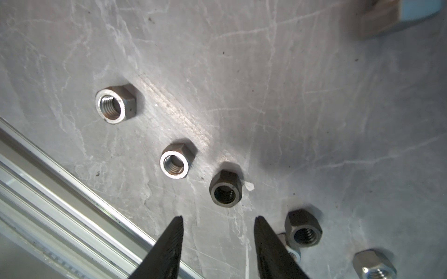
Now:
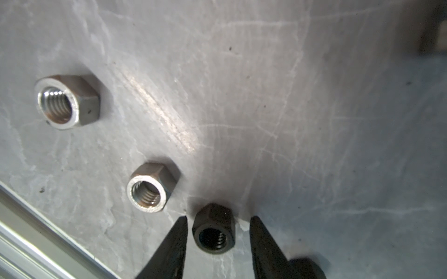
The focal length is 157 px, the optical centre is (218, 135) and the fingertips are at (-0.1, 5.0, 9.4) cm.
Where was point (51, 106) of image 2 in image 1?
[106, 108]
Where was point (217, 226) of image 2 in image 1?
[227, 184]
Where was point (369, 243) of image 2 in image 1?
[350, 190]
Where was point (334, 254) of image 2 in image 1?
[324, 203]
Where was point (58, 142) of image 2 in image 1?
[108, 136]
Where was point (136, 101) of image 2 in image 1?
[161, 99]
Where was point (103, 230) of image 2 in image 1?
[143, 202]
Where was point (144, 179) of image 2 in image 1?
[172, 153]
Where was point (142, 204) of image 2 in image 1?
[171, 173]
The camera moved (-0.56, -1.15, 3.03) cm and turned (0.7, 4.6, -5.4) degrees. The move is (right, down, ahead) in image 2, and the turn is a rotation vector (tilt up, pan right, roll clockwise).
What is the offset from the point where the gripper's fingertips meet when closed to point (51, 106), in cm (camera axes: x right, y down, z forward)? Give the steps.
Match in image 1: (106, 108)
Lens distortion: small
Corrected for the turn = (106, 108) rotated by (-0.7, -4.6, 5.4) degrees = (89, 97)
Disparity in x = 89 - 51 = 38 px
Pixels from centre = 89 - 218 = -129 px
Depth = (focal length * move right - pixels from centre * move ahead) / disparity = (157 * (-0.56) - (-129) * 3.03) / 38 = (-87.92 - (-390.87)) / 38 = 302.95 / 38 = 8.0 cm
Right of the camera = (x - centre x) * depth / focal length = (51 - 218) * 8.0 / 157 = -8.5 cm
Down from the camera = (y - centre y) * depth / focal length = (106 - 135) * 8.0 / 157 = -1.5 cm
Offset = (right, down, depth) - fingertips = (-8.5, -1.5, 8.0) - (-0.1, 5.0, 9.4) = (-8.4, -6.5, -1.4) cm
If I closed now, would that point be between the fingertips? no
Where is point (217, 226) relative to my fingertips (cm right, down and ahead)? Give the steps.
Match in image 1: (227, 184)
Lens distortion: small
Corrected for the turn = (227, 184) rotated by (-0.7, -4.6, 5.4) degrees = (210, 186)
Disparity in y = 186 - 226 = -40 px
Pixels from centre = 186 - 135 = 51 px
Depth = (focal length * move down - pixels from centre * move ahead) / disparity = (157 * (-1.15) - 51 * 3.03) / (-40) = (-180.55 - 154.53) / (-40) = -335.08 / (-40) = 8.4 cm
Right of the camera ~ -0.1 cm
Down from the camera ~ 4.6 cm
Offset = (right, down, depth) - fingertips = (-0.1, 4.6, 8.4) - (-0.1, 5.0, 9.4) = (0.0, -0.4, -1.0) cm
If I closed now, would that point be between the fingertips? yes
